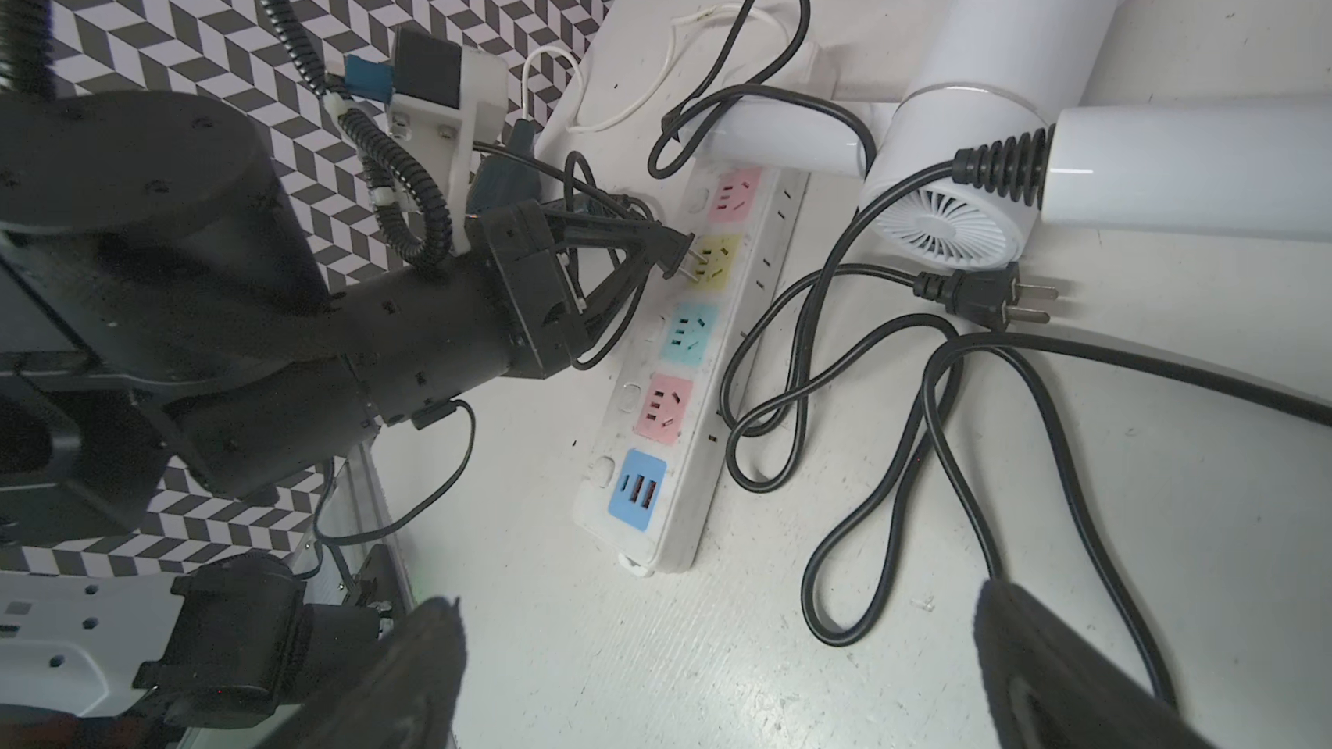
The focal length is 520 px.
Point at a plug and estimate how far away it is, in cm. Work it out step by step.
Location: (977, 294)
Endpoints: (982, 271), (989, 328)
Size in pixels = √((989 - 982)² + (328 - 271)²) = 57 px
Physical size ≈ 2.2 cm
Depth = focal length · physical size / size in pixels = 520 · 2.2 / 57 = 20.1 cm
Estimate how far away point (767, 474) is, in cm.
25.4
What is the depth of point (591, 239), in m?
0.254
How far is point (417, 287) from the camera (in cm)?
20.5
